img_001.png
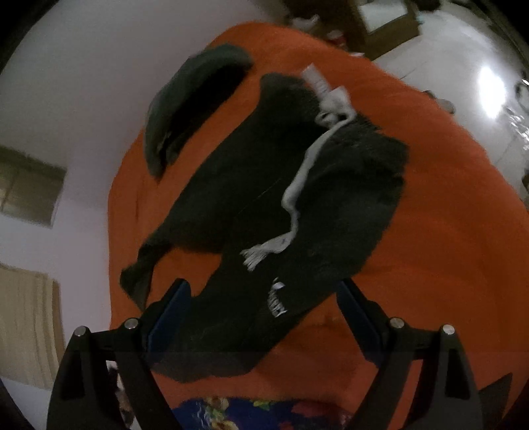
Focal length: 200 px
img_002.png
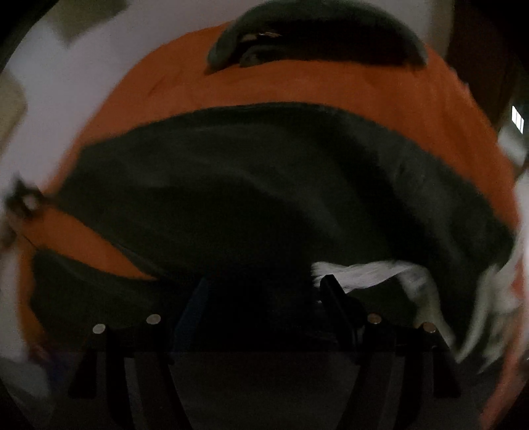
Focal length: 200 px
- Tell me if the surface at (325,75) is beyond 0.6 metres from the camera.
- No.
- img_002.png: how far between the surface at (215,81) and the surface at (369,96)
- About 0.299 metres.
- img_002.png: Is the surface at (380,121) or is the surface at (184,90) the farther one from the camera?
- The surface at (184,90).
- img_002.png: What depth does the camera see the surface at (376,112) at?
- About 0.233 metres.
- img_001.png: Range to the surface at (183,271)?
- About 0.412 metres.
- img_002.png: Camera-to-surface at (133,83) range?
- About 0.517 metres.
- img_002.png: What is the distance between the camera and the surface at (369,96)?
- About 0.245 metres.
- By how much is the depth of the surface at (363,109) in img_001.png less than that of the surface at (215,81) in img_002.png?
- 0.085 metres.
